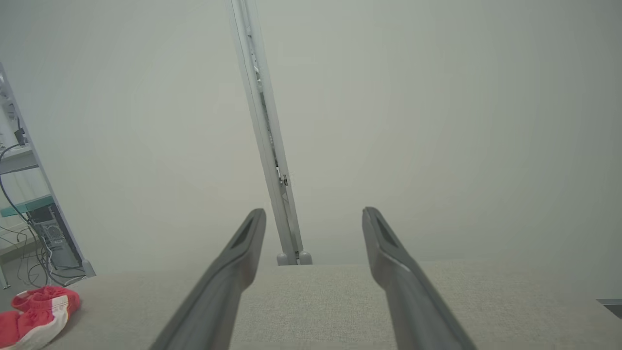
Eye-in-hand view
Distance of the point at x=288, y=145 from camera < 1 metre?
Yes
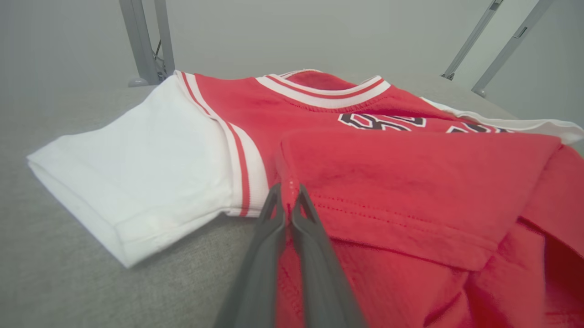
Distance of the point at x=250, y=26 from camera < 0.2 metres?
No
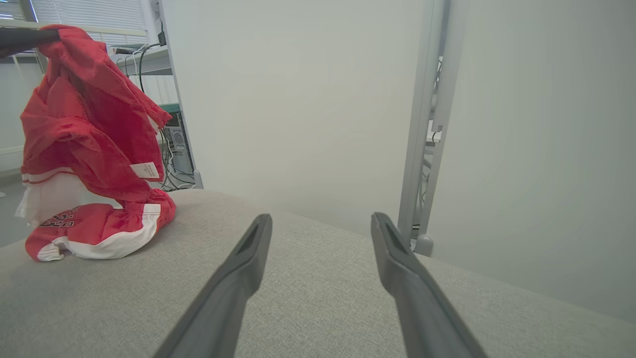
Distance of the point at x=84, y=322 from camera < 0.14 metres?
No
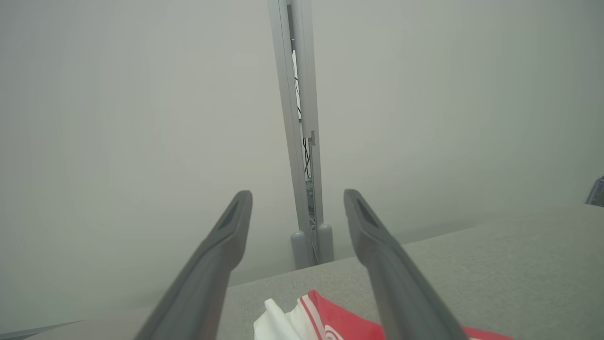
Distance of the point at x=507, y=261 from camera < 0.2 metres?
No
